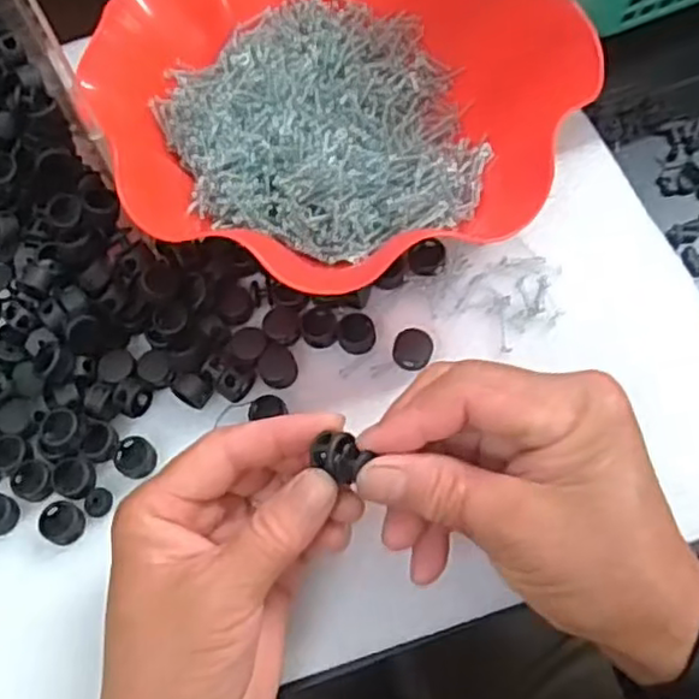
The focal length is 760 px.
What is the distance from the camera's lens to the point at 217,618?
239 millimetres

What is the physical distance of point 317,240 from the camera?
1.128 feet

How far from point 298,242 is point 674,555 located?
19.5cm

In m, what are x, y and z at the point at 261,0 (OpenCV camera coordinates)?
(-0.048, -0.190, 0.410)

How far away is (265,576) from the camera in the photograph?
0.819 ft

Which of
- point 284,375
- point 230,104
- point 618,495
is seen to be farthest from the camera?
point 230,104

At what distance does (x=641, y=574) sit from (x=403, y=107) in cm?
25.7

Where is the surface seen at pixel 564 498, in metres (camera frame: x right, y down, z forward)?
(0.064, 0.045, 0.233)

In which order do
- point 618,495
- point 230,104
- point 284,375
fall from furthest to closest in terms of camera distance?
1. point 230,104
2. point 284,375
3. point 618,495

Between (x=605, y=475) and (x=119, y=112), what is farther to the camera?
(x=119, y=112)

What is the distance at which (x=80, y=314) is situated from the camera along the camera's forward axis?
340 mm

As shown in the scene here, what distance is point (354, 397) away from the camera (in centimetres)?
34.0

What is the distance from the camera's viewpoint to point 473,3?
386 mm

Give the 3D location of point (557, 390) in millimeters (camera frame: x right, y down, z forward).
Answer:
(64, 12, 238)

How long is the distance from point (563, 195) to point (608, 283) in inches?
1.99

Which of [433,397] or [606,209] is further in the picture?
[606,209]

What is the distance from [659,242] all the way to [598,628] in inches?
7.61

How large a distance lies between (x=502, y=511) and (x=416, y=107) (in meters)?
0.233

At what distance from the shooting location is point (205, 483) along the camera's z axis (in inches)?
10.56

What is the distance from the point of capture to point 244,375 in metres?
0.335

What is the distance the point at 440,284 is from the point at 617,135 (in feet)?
0.434

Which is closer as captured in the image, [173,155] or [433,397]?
[433,397]

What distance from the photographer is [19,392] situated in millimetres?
344
